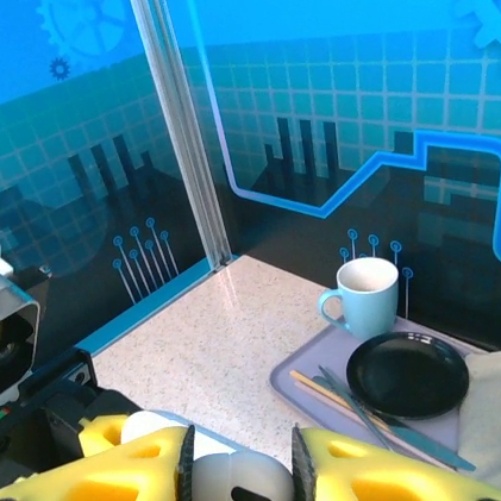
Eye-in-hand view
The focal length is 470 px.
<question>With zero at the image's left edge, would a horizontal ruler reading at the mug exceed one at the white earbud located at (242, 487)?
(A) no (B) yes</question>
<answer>(B)</answer>
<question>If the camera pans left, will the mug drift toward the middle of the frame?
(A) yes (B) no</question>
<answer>(B)</answer>
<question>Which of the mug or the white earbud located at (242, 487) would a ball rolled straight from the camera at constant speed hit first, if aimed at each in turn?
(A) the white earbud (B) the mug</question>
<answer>(A)</answer>
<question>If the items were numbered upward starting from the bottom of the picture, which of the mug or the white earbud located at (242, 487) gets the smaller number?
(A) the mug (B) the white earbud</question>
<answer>(B)</answer>
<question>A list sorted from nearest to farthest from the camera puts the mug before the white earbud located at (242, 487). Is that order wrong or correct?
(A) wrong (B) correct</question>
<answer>(A)</answer>
